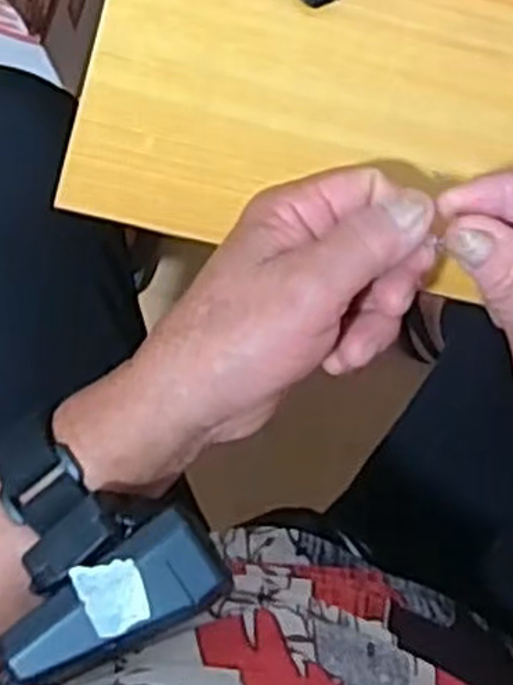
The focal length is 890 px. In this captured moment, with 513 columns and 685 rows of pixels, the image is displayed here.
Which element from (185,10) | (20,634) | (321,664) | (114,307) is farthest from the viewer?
(114,307)

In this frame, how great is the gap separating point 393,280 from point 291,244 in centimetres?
4.4

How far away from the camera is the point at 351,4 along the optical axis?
0.376 m

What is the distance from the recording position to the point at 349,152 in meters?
0.379

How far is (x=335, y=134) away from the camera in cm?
37.7

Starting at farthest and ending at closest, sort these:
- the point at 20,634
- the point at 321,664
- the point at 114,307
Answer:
the point at 114,307
the point at 321,664
the point at 20,634

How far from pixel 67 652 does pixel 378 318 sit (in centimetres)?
15.2

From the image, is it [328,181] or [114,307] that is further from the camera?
[114,307]

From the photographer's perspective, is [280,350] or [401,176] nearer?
[280,350]

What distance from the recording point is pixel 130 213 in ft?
1.224

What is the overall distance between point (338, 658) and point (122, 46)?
0.253 m

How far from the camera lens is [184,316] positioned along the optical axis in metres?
0.313

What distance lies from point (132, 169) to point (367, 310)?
0.383 feet

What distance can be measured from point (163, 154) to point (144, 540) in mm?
160

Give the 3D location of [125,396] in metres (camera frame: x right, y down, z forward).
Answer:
(-0.045, 0.018, 0.314)

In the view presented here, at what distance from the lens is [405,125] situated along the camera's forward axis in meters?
0.382

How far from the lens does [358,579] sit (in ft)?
1.246

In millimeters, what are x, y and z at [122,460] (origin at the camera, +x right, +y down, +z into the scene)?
(-45, 39, 314)

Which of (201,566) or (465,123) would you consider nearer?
(201,566)

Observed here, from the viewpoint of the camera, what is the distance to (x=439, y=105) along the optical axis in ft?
1.262

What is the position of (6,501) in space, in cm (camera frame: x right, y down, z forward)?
(-8.4, 5.2, 31.5)

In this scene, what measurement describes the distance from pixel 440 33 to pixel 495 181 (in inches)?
4.59

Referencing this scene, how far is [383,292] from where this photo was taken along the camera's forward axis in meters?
0.329
